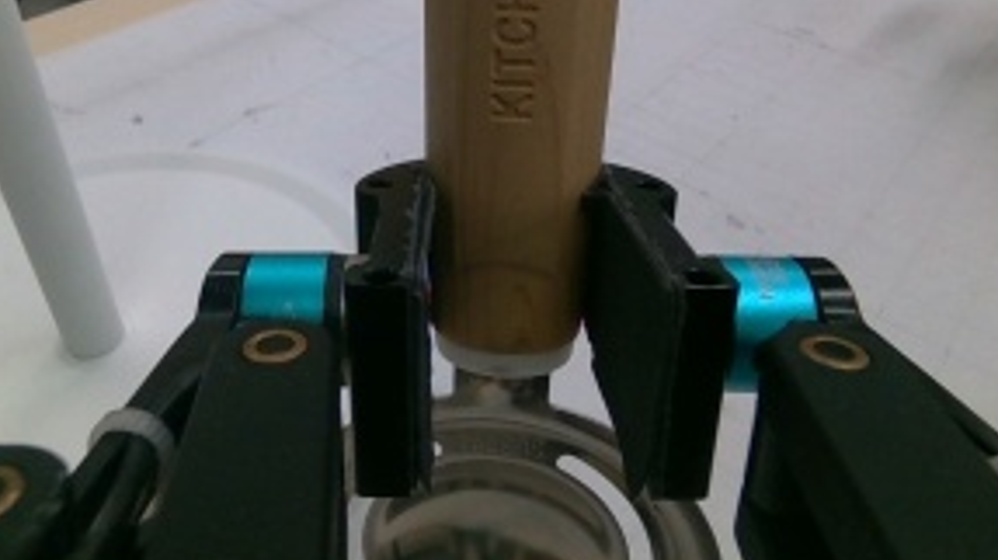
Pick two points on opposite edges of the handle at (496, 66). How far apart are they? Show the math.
Real size ≈ 2.3 cm
Edges: (425, 66), (610, 66)
Size in pixels = 610 - 425 = 185 px
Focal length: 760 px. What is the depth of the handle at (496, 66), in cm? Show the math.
Distance from the camera = focal length · real size / size in pixels = 760 · 2.3 / 185 = 9.4 cm
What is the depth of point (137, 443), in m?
0.064
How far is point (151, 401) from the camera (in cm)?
6.9
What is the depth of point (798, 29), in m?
0.468
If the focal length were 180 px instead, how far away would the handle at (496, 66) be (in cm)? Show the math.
Distance from the camera = focal length · real size / size in pixels = 180 · 2.3 / 185 = 2.2 cm
